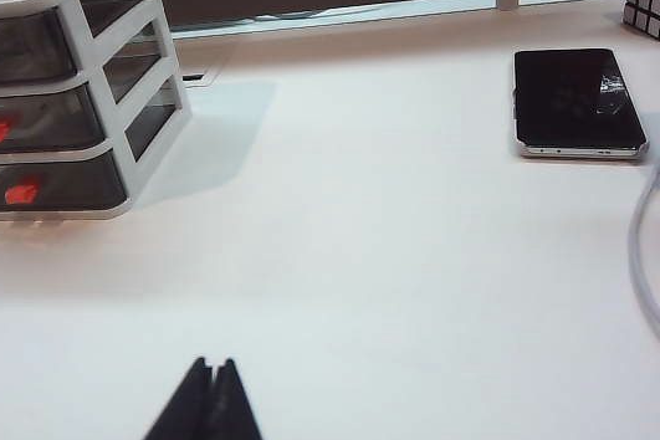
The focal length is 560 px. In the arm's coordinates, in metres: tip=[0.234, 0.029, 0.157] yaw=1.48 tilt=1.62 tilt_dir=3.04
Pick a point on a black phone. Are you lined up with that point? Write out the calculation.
Black phone: at (578, 102)
Going straight down, the gripper lands: below the picture
Offset right in the picture ≈ 0.211 m
Offset up in the picture ≈ 0.315 m
Picture right, in the arm's axes = (cos(yaw), sin(yaw)) = (cos(1.48), sin(1.48)) = (0.091, 0.996)
Picture up, in the arm's axes = (-sin(yaw), cos(yaw)) = (-0.996, 0.091)
Move = offset right × picture right + offset up × picture up = 0.211 × (0.091, 0.996) + 0.315 × (-0.996, 0.091) = (-0.295, 0.239) m
New position = tip + move = (0.234, 0.029) + (-0.295, 0.239) = (-0.061, 0.268) m
Distance to move = √((-0.295)² + 0.239²) = 0.380 m
Lined up (within 0.02 m)? 0.380 ≥ 0.02, so no
